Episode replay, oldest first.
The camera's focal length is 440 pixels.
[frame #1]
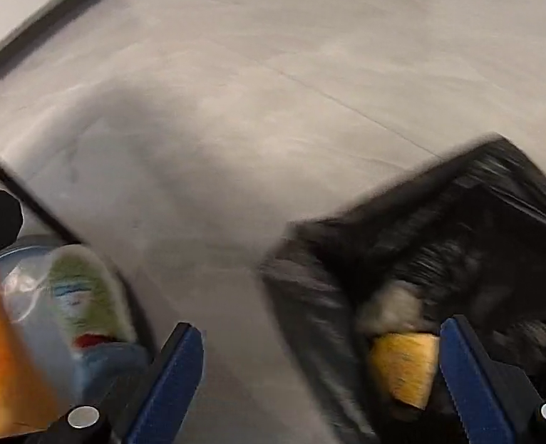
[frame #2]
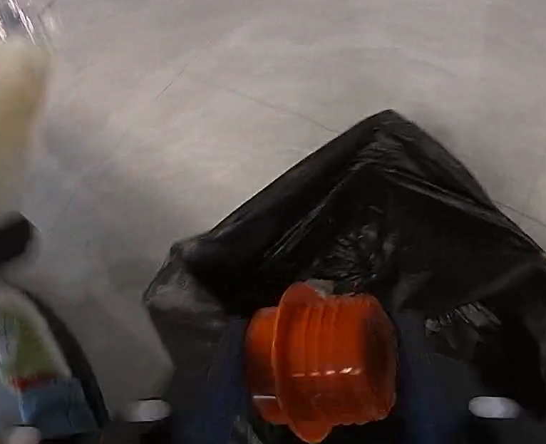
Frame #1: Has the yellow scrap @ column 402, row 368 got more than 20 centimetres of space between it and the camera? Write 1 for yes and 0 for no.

1

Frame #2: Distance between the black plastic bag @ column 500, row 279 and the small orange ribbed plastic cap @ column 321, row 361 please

About 36.4 centimetres apart.

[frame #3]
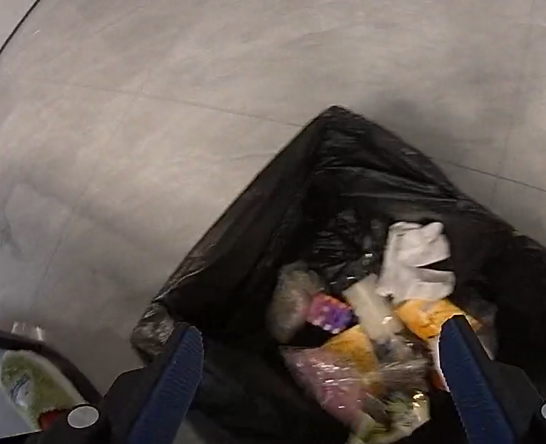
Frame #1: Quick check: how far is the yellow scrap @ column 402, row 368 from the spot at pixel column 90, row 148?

Straight line: 82.5 centimetres.

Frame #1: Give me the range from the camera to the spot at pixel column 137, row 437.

It's about 7.4 centimetres away.

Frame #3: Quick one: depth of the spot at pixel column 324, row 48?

Estimated at 73.1 centimetres.

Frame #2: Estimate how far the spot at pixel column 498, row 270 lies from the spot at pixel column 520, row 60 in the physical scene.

Roughly 50.8 centimetres.

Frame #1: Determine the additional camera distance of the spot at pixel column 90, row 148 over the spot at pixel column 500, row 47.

14.4 centimetres more distance.

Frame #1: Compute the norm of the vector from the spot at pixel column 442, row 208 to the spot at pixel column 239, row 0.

approx 95.8 centimetres

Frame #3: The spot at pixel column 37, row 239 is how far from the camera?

The spot at pixel column 37, row 239 sits about 83.0 centimetres away.

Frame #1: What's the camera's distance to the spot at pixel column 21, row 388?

Roughly 19.0 centimetres from the viewpoint.

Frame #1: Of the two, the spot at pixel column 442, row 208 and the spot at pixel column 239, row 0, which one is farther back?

My answer is the spot at pixel column 239, row 0.

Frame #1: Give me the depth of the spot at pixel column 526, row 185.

Roughly 42.0 centimetres from the viewpoint.

